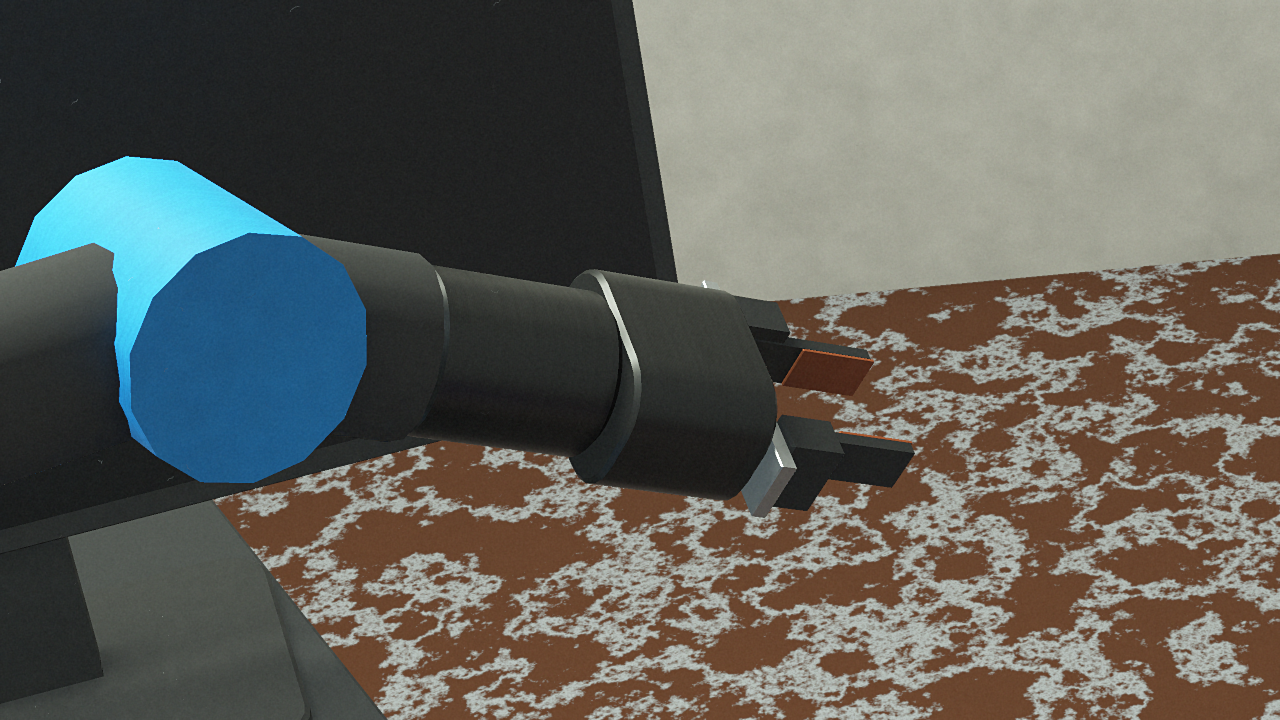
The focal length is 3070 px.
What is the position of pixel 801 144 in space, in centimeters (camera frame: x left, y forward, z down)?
(-17.7, 336.6, -23.6)

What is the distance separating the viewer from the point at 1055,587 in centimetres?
285.0

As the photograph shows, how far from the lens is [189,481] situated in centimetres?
131.6

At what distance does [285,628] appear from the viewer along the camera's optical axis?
1.372m

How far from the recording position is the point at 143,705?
1.330 meters

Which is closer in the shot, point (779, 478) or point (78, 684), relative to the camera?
point (779, 478)

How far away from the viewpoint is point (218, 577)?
141.8 centimetres

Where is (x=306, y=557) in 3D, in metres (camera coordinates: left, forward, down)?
(0.337, 3.108, 0.200)

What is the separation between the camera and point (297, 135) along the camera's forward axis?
49.71 inches

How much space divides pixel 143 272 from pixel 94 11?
38.1 cm

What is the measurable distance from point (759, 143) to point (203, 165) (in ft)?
7.024

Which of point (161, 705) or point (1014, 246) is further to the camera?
point (1014, 246)

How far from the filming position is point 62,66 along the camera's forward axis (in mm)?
1225

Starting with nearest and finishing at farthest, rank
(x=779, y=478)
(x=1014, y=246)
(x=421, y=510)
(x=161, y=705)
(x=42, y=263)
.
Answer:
(x=42, y=263), (x=779, y=478), (x=161, y=705), (x=421, y=510), (x=1014, y=246)

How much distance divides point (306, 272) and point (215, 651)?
51.5 cm

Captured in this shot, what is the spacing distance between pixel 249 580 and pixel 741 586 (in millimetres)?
1552

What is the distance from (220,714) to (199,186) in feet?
1.497

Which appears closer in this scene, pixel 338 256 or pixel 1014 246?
pixel 338 256

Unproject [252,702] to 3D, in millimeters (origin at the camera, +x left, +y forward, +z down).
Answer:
(166, 1319, 147)

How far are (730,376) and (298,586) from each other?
213.9cm

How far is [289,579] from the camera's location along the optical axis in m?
3.074

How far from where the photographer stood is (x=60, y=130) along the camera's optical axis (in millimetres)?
1236

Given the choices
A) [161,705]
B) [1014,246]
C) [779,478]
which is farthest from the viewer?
[1014,246]
